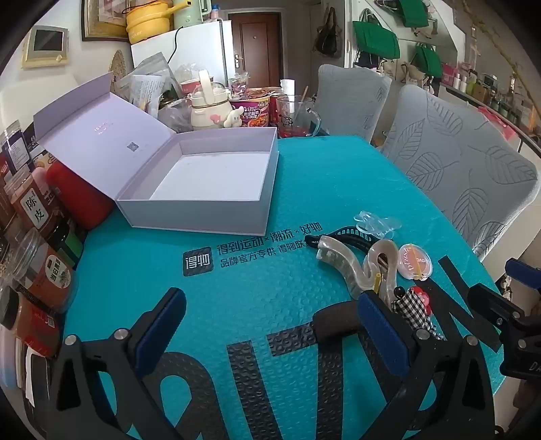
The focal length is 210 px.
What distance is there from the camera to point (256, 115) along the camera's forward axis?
48.0 cm

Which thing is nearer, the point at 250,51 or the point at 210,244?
the point at 210,244

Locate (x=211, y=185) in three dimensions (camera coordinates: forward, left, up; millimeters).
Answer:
(334, 98, 72)

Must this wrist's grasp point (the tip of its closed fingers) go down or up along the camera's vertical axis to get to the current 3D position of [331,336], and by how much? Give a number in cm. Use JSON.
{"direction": "down", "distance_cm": 5.2}

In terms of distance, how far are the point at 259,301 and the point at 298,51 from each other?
3532 mm

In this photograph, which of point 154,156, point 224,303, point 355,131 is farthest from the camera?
point 355,131

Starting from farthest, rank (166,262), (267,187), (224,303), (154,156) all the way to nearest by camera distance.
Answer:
(154,156)
(267,187)
(166,262)
(224,303)

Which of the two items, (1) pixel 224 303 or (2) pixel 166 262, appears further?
(2) pixel 166 262

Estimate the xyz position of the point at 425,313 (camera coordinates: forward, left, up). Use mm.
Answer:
(133, -138, -74)

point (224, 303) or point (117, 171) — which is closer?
point (224, 303)

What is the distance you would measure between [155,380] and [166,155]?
37.7cm

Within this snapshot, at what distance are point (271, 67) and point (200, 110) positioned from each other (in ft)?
12.197

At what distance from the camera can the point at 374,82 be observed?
1.764 ft

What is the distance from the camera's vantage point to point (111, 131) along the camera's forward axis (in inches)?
10.53

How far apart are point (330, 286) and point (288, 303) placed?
4.9 centimetres

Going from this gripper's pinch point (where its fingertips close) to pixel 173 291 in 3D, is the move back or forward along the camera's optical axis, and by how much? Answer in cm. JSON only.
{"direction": "back", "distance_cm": 3.6}

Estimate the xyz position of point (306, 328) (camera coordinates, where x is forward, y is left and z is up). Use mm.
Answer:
(179, -35, -95)

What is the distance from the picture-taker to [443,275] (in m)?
0.197

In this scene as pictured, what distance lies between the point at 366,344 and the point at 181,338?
0.595 ft

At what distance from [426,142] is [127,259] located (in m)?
0.655

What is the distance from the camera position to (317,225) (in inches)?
10.59

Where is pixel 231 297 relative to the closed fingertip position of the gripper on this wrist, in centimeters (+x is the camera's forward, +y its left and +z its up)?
(7.5, 3.9, -3.6)

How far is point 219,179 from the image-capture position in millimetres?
345

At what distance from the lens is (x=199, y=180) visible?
34.8cm

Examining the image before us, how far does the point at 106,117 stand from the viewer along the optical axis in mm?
267

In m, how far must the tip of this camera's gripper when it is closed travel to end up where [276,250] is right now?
0.115

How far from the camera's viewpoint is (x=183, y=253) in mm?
247
